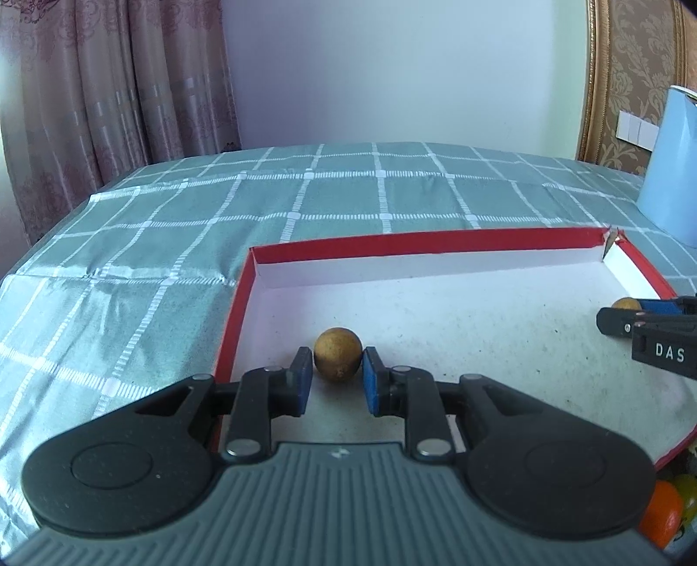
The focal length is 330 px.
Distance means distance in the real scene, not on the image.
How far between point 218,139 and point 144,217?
92.1cm

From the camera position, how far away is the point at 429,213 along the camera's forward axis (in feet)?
1.035

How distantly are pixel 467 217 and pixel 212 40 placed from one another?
1.167 metres

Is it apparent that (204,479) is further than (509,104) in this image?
No

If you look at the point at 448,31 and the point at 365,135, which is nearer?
the point at 448,31

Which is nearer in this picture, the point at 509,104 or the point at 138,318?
the point at 138,318

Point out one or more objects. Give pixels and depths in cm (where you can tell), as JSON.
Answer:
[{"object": "green checked tablecloth", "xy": [130, 261], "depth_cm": 26.9}, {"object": "orange fruit", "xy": [660, 513]}, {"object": "small round brown fruit", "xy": [338, 363], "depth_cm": 14.7}]

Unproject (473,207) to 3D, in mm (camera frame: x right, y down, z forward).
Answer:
(144, -76, 327)

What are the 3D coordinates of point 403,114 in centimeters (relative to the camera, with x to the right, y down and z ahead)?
(20.4, -53.1, 95.6)

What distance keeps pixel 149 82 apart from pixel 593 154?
1306 mm

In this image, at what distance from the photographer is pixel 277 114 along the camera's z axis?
1075 mm

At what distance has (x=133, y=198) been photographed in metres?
0.400

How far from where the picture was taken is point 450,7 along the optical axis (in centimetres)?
68.6

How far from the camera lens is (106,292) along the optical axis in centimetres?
23.2

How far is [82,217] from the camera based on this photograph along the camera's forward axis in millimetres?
374

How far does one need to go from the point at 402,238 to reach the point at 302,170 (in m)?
0.244

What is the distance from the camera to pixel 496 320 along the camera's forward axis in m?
0.193

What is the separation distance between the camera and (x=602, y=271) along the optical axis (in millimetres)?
225
